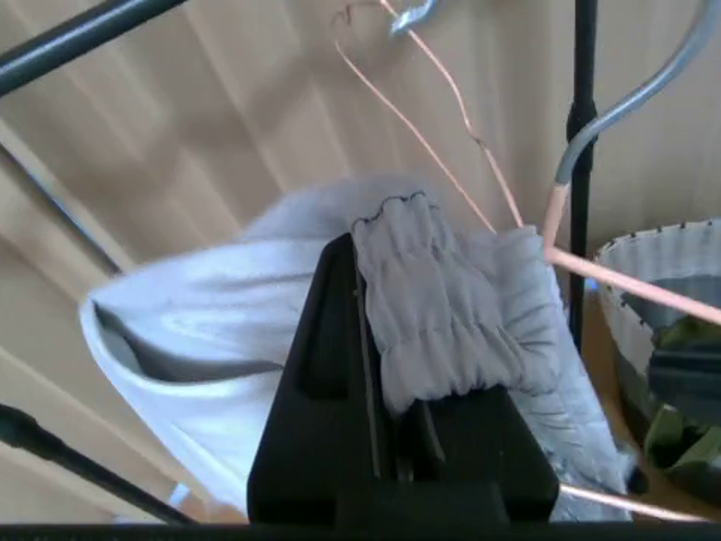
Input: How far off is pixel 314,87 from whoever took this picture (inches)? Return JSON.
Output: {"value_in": 23.4}
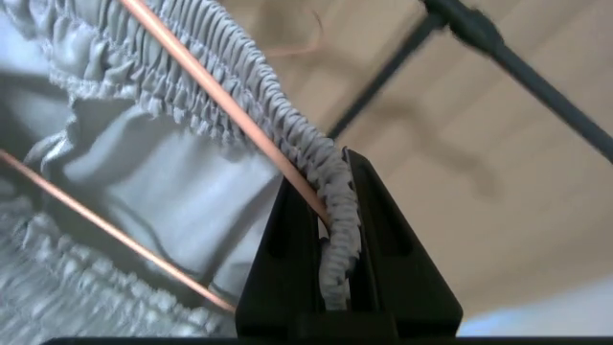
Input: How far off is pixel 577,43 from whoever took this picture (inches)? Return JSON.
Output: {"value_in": 17.3}
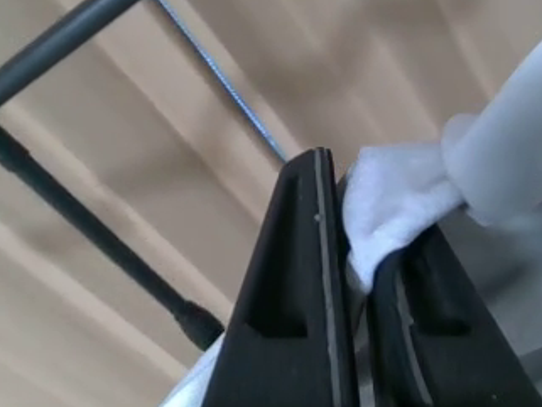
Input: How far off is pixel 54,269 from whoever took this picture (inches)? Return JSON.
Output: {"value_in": 32.7}
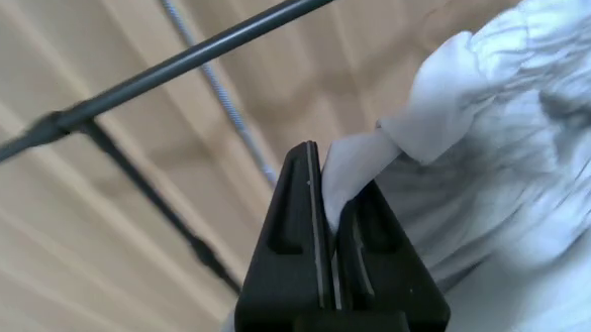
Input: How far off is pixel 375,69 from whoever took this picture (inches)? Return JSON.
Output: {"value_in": 23.8}
